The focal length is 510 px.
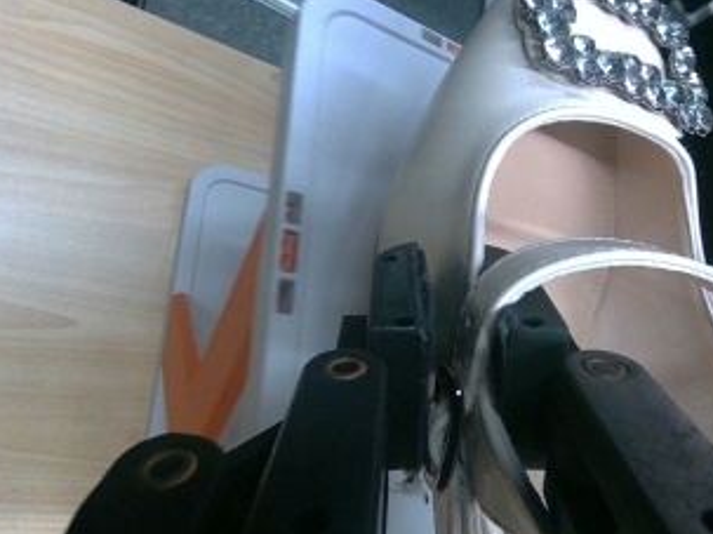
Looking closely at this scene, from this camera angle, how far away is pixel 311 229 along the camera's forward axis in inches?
5.92

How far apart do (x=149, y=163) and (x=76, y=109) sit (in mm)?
46

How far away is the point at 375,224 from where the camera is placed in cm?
16.2

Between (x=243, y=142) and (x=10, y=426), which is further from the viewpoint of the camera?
(x=243, y=142)

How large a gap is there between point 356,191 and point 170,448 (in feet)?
0.37

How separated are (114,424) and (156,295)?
7.0 centimetres

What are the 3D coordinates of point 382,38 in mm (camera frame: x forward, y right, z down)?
(183, 10, -82)

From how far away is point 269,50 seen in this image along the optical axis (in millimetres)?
1112

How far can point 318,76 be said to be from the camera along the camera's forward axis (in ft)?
0.54

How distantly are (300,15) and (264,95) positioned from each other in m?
0.20

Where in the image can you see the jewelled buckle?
(615, 50)

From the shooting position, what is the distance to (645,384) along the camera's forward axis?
0.214 ft

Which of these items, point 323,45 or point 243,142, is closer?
point 323,45

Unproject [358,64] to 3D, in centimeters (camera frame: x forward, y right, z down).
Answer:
(17.5, 0.1, -6.9)

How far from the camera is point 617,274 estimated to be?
0.15 m

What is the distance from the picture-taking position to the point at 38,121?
285mm

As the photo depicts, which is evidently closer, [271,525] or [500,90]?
[271,525]

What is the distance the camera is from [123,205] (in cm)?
29.5
